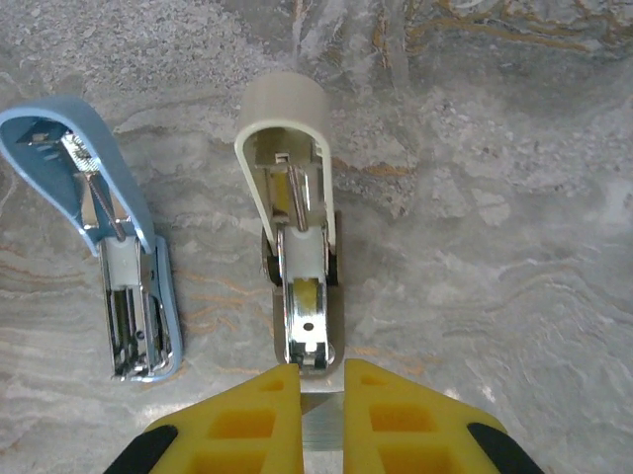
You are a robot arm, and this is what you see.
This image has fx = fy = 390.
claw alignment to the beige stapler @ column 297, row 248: left: 0.8 cm / up: 1.3 cm
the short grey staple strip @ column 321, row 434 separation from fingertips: 2.1 cm
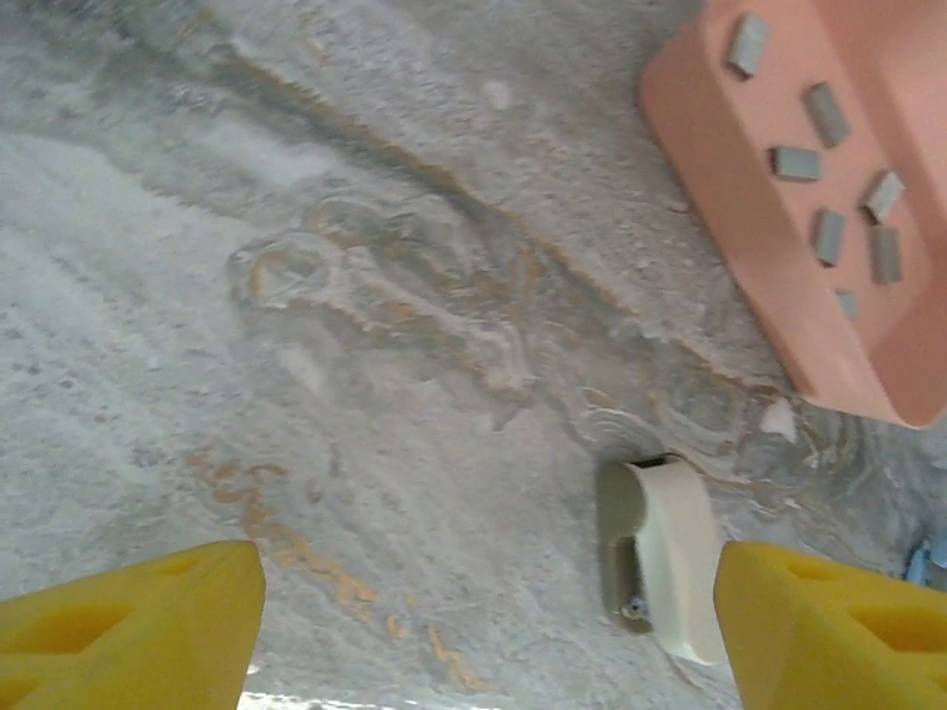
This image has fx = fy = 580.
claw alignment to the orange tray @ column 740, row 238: right: 9.7 cm / up: 1.6 cm
